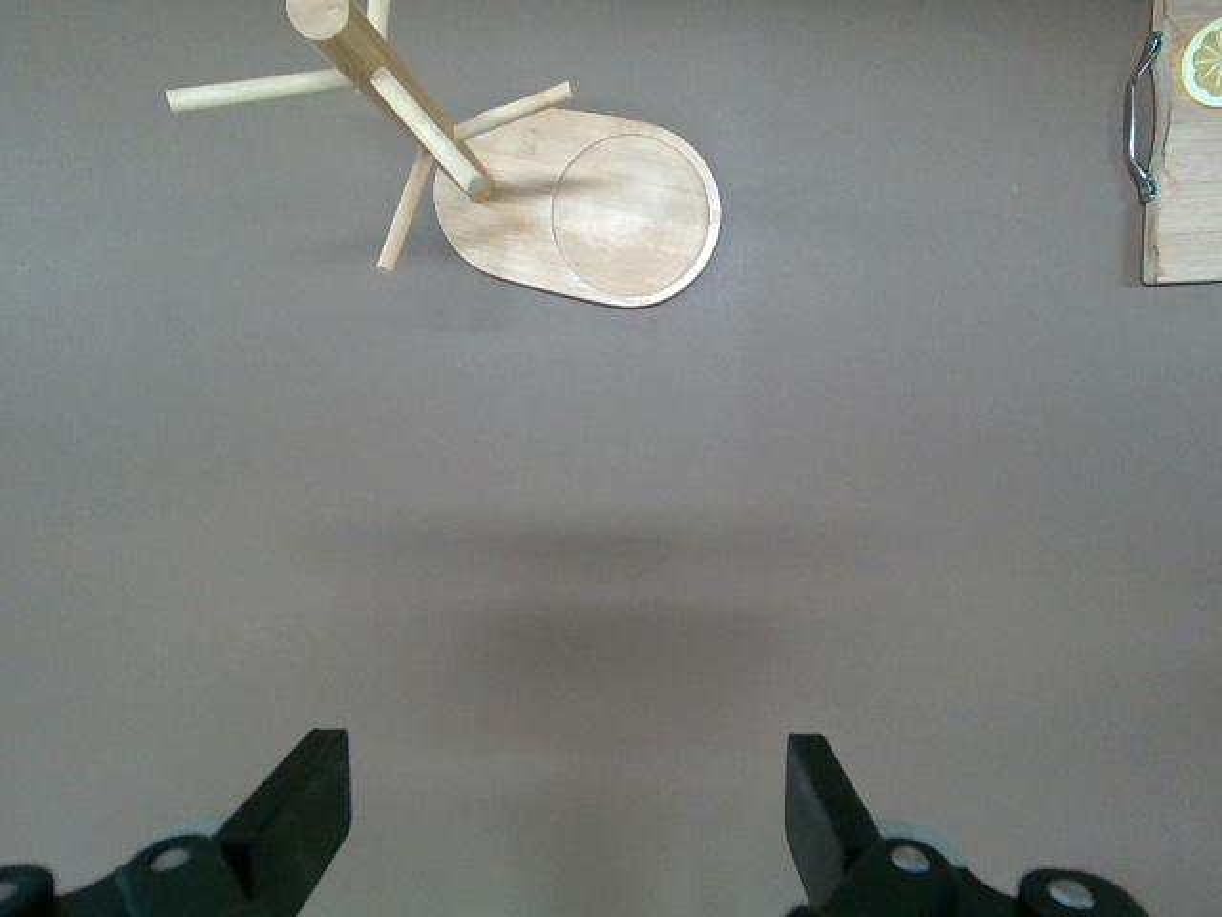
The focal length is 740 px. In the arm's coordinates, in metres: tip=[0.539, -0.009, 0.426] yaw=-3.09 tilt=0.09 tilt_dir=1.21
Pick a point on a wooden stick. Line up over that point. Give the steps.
Wooden stick: at (316, 81)
Spot straight below the gripper: (623, 453)
Error right in the image ≈ -0.129 m
Error up in the image ≈ 0.209 m
Image right, in the arm's axes = (cos(yaw), sin(yaw)) = (cos(-3.09), sin(-3.09)) = (-0.999, -0.052)
Image up, in the arm's axes = (-sin(yaw), cos(yaw)) = (0.052, -0.999)
Move = error right × image right + error up × image up = -0.129 × (-0.999, -0.052) + 0.209 × (0.052, -0.999) = (0.140, -0.202) m
Target = tip + move = (0.539, -0.009) + (0.140, -0.202) = (0.679, -0.211) m
Length of the move = √(0.140² + (-0.202)²) = 0.246 m
Already lined up (within 0.02 m)? 0.246 ≥ 0.02, so no
